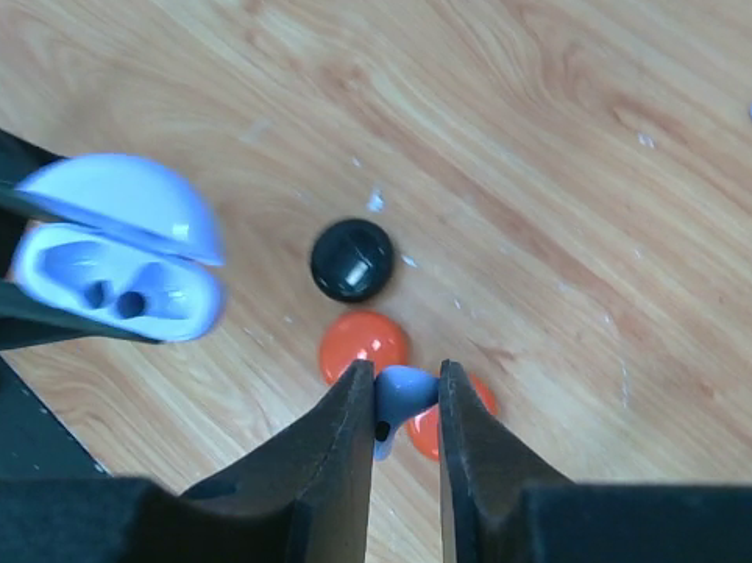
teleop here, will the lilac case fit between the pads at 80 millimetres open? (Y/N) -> Y
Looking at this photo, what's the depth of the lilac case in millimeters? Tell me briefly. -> I'd estimate 148 millimetres.
